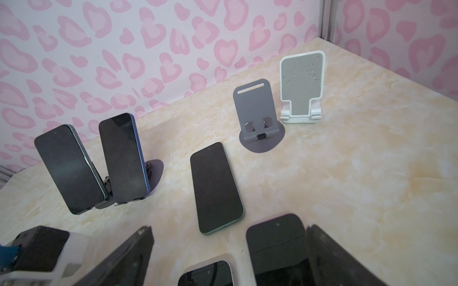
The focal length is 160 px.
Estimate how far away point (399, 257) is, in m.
0.156
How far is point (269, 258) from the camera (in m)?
0.181
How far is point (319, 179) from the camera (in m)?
0.225
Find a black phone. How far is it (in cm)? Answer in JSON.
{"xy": [218, 201], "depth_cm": 24.5}
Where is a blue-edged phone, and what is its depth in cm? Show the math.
Pixel: (126, 168)
Edges: (114, 116), (133, 200)
Apparent span = sqrt((133 - 114)^2 + (200 - 116)^2) = 86 px
True span ≈ 14.5 cm
Depth = focal length * true span / apparent span = 160 * 14.5 / 86 = 27.0 cm
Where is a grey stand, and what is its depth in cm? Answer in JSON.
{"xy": [261, 135], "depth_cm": 27.0}
